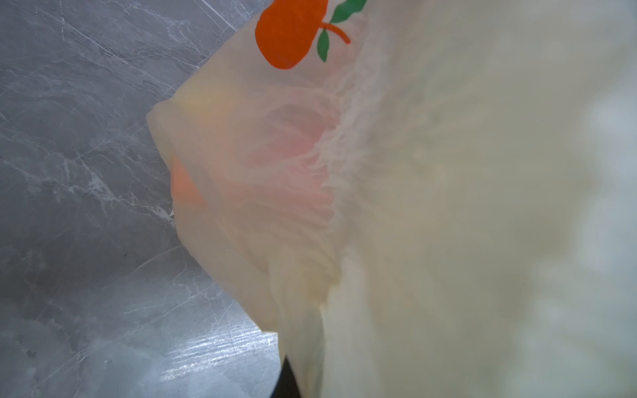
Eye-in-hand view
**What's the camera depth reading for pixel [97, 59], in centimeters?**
approximately 22.6 cm

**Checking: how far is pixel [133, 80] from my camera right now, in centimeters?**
approximately 23.2 cm

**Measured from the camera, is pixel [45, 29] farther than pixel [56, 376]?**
yes

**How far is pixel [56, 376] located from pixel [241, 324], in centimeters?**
approximately 14.5 cm

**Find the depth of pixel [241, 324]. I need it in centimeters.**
approximately 22.4 cm

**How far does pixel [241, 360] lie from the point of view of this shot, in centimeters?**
approximately 22.0 cm

